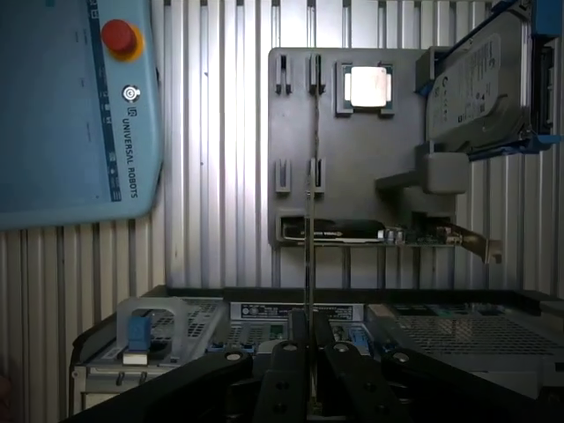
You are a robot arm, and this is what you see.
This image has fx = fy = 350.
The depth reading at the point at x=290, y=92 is thirty-seven centimetres.
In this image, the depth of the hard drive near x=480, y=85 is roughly twenty-eight centimetres.
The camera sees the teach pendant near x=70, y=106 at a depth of thirty-five centimetres.
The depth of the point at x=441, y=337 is twenty-seven centimetres.
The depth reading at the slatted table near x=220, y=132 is thirty-eight centimetres.
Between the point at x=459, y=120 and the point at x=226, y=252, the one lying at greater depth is the point at x=226, y=252.
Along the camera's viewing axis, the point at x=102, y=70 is thirty-four centimetres out.
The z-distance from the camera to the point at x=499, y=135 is twenty-six centimetres.
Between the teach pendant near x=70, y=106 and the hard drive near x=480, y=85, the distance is thirty-eight centimetres.
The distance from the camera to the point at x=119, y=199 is thirty-five centimetres.
